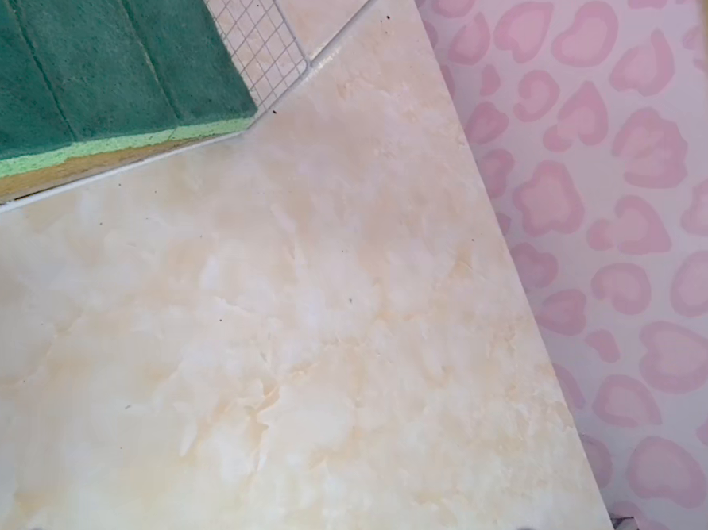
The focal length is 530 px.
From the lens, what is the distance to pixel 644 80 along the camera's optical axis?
65.5 centimetres

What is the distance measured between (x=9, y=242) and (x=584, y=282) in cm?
63.2

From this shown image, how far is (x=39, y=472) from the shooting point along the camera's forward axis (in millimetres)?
220

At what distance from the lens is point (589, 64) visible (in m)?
0.687

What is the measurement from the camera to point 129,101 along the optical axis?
28.7cm

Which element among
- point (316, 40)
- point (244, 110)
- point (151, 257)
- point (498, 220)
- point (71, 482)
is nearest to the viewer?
point (71, 482)

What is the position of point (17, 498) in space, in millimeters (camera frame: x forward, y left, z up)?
(211, 144, -94)

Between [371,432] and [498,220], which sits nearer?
[371,432]

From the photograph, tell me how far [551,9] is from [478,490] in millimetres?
555

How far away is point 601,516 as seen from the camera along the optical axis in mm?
601

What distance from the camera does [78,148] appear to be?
262 mm

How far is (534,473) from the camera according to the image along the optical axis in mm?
535

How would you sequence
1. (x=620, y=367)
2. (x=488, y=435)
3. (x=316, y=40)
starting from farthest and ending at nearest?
(x=620, y=367) > (x=316, y=40) > (x=488, y=435)

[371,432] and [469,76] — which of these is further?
[469,76]

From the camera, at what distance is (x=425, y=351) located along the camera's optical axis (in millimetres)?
476

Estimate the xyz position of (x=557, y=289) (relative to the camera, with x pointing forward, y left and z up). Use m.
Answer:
(0.712, -0.247, -0.029)

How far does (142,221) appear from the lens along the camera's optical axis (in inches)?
12.01

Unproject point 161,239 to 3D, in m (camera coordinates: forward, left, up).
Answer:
(0.312, 0.118, 0.015)

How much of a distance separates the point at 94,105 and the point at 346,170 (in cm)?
25.3

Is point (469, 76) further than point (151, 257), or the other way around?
point (469, 76)

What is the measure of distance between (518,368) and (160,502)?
42.3 centimetres

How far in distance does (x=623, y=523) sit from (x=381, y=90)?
522mm

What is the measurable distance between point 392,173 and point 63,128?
1.135ft
